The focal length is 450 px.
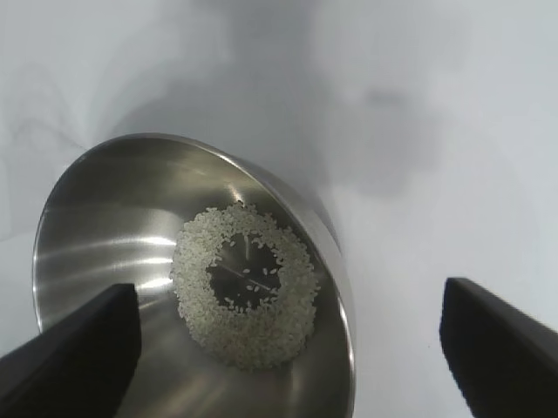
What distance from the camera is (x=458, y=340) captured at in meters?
0.112

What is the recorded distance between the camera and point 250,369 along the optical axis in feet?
0.948

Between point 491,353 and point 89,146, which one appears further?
point 89,146

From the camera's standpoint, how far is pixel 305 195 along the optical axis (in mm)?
278

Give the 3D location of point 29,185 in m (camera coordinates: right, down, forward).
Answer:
(-0.206, -0.011, 0.369)

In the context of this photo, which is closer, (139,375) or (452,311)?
(452,311)

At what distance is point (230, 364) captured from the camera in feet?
0.964

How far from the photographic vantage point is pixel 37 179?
14.38 inches

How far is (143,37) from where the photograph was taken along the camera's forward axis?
0.317 m

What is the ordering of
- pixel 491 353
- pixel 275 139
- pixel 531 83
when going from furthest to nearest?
pixel 275 139 → pixel 531 83 → pixel 491 353

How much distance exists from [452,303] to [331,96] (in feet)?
0.583

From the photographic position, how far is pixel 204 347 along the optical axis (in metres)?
0.300

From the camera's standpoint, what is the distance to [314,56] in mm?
271

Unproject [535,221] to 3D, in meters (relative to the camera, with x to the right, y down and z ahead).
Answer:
(0.131, 0.012, 0.232)

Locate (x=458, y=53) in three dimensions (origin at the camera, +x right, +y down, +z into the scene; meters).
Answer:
(0.094, -0.078, 0.241)

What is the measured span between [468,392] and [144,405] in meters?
0.206

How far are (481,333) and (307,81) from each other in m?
0.203

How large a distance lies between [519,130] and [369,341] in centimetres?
14.5

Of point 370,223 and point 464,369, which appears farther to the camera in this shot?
point 370,223

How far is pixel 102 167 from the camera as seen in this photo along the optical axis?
23.1 centimetres

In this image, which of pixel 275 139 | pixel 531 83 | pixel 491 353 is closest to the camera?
pixel 491 353

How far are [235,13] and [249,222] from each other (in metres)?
0.135
